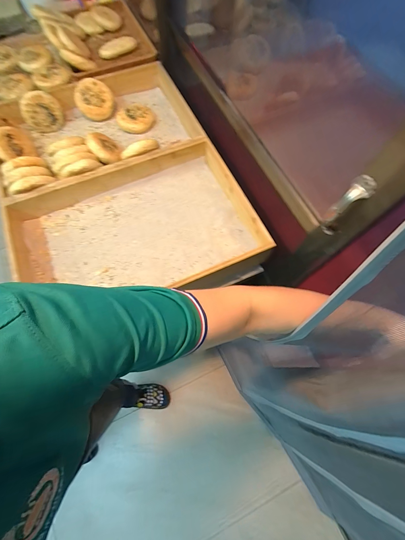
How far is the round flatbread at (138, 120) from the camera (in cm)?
87.3
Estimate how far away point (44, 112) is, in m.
0.85
